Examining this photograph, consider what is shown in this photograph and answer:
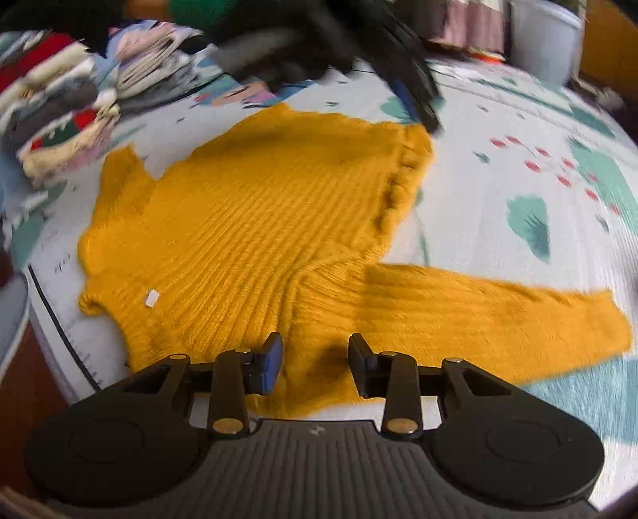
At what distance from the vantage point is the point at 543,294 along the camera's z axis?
0.519 feet

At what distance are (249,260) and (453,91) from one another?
534 mm

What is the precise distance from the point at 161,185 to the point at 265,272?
0.616 feet

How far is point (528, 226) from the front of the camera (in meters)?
0.214

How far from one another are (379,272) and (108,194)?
33.6 centimetres

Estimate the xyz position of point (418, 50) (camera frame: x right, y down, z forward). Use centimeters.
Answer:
(7.1, -15.3, 15.7)

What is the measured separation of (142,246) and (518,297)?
0.295 metres

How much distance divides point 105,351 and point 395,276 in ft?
0.698

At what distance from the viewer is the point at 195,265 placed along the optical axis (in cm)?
20.8

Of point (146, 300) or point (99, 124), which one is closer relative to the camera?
point (146, 300)

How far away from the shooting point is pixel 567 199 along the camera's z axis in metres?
0.237

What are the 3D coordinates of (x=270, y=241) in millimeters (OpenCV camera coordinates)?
(-35, -21, 218)

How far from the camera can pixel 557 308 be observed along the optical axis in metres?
0.150

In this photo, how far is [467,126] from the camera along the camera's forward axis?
350 millimetres

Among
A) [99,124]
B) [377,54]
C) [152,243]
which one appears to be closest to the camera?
[377,54]

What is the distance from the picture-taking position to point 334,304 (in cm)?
17.7

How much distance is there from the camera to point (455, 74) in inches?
21.90

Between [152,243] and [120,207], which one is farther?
[120,207]

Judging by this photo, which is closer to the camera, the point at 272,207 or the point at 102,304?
the point at 102,304

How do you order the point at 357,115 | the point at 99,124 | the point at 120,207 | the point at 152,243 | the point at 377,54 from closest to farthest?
the point at 377,54
the point at 152,243
the point at 120,207
the point at 357,115
the point at 99,124

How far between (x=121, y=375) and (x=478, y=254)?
0.883ft

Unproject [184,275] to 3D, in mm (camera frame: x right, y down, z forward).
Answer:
(-97, 5, 202)

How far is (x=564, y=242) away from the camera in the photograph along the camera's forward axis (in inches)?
7.78
